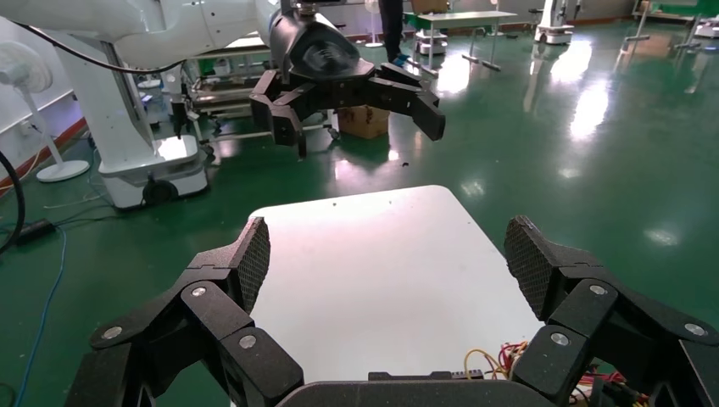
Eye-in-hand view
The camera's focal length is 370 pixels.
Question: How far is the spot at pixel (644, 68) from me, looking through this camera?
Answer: 4.8 m

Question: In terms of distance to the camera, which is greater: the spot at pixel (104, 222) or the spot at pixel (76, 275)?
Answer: The spot at pixel (104, 222)

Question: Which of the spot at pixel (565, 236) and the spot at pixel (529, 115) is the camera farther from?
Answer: The spot at pixel (529, 115)

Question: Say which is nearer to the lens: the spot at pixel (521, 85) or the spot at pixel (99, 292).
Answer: The spot at pixel (99, 292)

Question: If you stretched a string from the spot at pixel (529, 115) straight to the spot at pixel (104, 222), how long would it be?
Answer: 3.5 m

